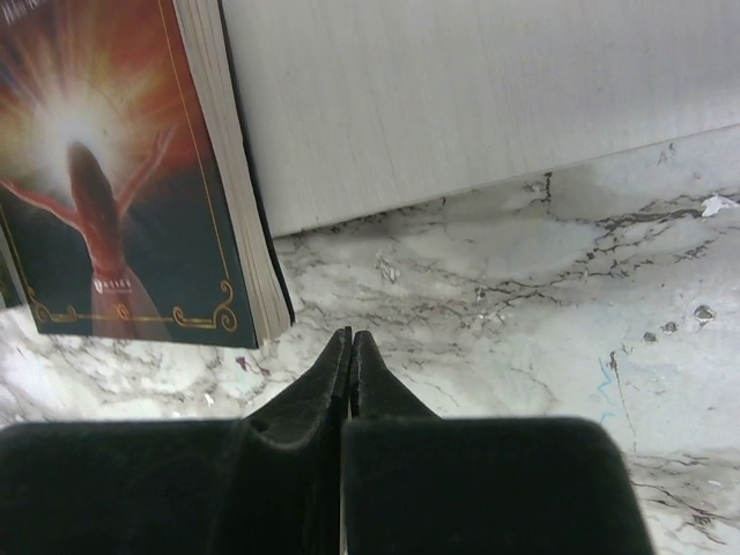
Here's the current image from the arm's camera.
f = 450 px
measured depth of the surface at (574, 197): 0.166 m
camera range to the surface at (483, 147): 0.113 m
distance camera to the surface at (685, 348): 0.164 m
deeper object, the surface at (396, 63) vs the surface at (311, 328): the surface at (311, 328)
